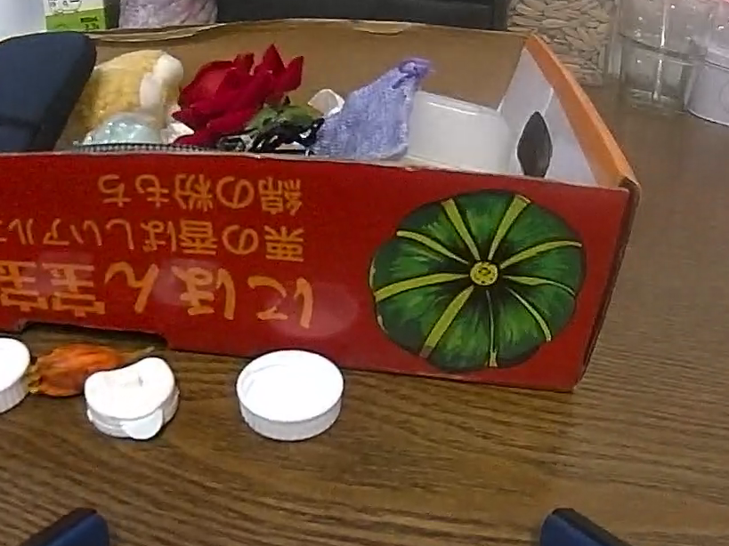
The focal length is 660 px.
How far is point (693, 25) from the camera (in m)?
0.469
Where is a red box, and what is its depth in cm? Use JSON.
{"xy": [372, 266], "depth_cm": 18.1}
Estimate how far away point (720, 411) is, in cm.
19.5
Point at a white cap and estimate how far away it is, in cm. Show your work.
Pixel: (288, 394)
Endpoints: (238, 395), (342, 395)
Size in pixels = 342 - 238 = 104 px
Physical size ≈ 2.9 cm
Distance from the camera = focal length · physical size / size in pixels = 660 · 2.9 / 104 = 18.4 cm
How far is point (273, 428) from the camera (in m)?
0.182
